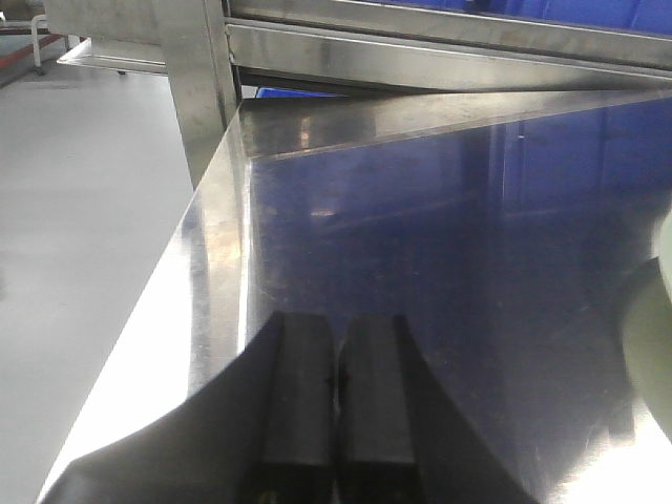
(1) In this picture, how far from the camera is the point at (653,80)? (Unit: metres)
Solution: about 0.577m
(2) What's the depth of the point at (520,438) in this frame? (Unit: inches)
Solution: about 8.2in
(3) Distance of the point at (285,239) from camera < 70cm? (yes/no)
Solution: yes
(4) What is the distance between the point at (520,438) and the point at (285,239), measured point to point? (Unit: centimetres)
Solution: about 17.2cm
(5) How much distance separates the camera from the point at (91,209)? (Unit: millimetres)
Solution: about 1986mm
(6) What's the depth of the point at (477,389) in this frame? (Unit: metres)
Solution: about 0.230m
